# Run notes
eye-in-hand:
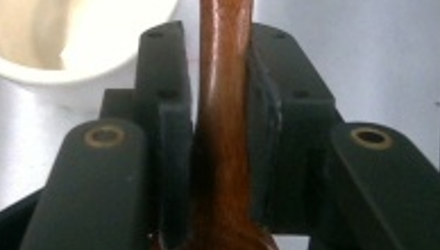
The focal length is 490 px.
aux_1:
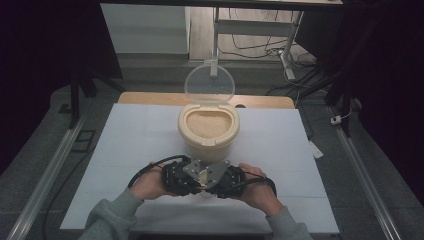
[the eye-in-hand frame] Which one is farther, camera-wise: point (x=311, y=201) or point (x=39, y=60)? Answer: Point (x=39, y=60) is deeper.
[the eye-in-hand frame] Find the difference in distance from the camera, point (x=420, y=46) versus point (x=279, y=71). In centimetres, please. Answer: About 10.3 centimetres.
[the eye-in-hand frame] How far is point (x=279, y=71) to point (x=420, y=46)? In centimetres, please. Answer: It comes to 12.4 centimetres.
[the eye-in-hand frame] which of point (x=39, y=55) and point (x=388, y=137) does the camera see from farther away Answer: Point (x=39, y=55) is deeper.
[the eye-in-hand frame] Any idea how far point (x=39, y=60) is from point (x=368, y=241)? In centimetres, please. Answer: Somewhere around 13.3 centimetres.
